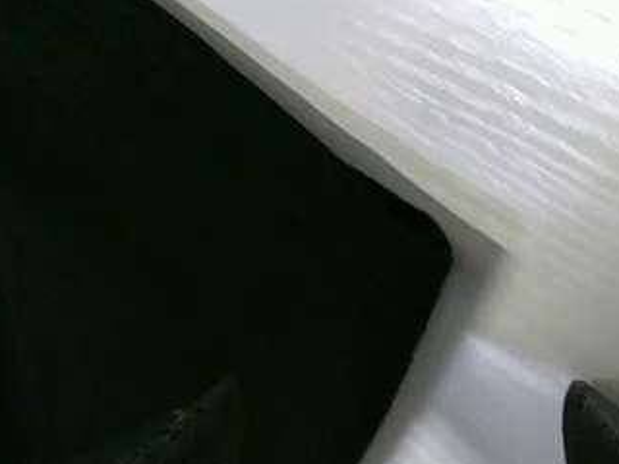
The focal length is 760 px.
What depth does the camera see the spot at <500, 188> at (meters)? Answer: 0.145
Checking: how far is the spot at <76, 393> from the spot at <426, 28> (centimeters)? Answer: 18.5
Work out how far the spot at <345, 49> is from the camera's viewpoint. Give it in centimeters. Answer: 16.5
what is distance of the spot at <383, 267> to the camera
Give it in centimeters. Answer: 16.8
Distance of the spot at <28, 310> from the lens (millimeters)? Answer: 279
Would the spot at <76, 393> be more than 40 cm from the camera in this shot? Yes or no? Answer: No.
